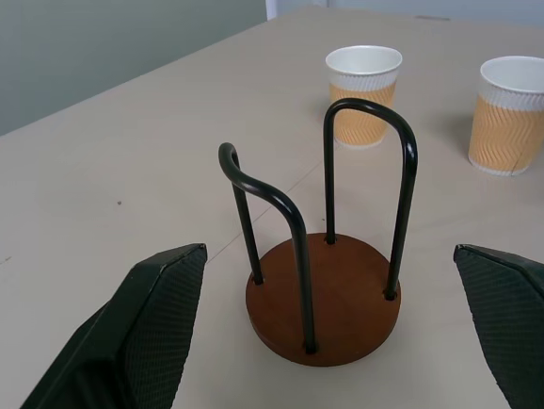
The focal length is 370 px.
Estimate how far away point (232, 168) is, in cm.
15.4
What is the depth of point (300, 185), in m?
0.35
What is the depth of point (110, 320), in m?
0.06
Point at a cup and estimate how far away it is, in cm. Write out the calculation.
Location: (504, 106)
Edges: (515, 174), (532, 58)
Apparent span = √((532 - 515)² + (174 - 58)²) = 117 px
True span ≈ 9.9 cm
Depth = focal length · true span / apparent span = 370 · 9.9 / 117 = 31.3 cm
